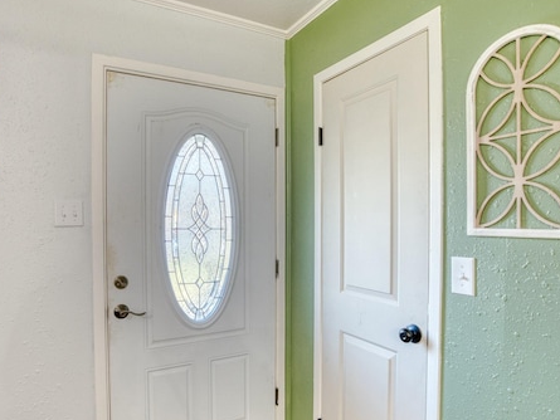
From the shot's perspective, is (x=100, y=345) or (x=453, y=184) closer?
(x=453, y=184)

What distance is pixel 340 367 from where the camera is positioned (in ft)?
5.53

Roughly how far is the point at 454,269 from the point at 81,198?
58.7 inches

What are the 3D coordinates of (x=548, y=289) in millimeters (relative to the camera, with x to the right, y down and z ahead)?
(719, 221, 1049)

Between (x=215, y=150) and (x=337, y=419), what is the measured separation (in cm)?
143

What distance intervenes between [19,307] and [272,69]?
1680 mm

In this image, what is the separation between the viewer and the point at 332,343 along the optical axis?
1725 millimetres

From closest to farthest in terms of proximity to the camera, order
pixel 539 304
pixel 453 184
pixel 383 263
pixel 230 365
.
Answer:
pixel 539 304, pixel 453 184, pixel 383 263, pixel 230 365

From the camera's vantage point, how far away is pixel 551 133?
105 cm

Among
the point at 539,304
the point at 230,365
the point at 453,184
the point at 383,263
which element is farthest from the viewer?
the point at 230,365

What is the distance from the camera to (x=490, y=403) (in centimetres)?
116

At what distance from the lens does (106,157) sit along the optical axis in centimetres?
157

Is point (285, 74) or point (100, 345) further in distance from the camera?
point (285, 74)

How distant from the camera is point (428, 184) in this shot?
4.41ft

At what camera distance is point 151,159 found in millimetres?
1672

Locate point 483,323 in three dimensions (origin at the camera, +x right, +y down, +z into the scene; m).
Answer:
(0.63, 0.36, 1.18)

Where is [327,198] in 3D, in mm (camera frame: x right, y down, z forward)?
(220, -53, 1774)

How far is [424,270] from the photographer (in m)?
1.35

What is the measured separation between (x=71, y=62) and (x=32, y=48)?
149 mm

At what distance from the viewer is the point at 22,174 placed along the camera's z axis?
141 centimetres

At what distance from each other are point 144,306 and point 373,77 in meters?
1.43

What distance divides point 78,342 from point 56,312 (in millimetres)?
168

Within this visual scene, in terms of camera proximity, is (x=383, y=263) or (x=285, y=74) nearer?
(x=383, y=263)
